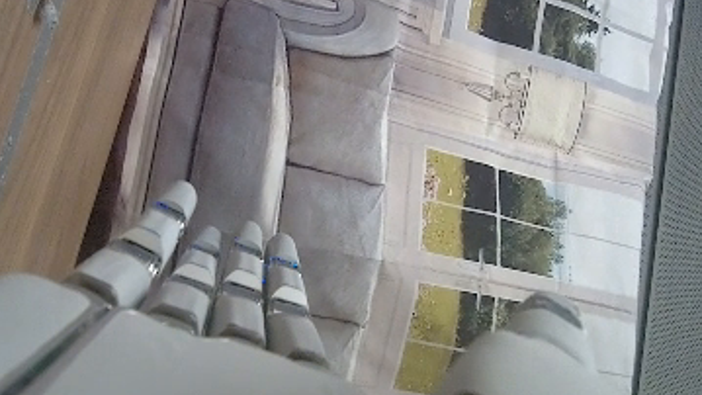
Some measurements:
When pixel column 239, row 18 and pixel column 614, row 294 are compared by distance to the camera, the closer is pixel column 239, row 18.
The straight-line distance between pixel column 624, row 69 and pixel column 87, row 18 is 0.813m.
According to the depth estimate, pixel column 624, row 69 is 0.801m from the camera.
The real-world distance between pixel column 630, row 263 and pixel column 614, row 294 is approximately 0.059m.
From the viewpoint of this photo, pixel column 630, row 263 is 0.747m away.
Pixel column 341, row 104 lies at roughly 0.637m from the camera.
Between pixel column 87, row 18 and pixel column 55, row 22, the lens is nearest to pixel column 55, row 22.
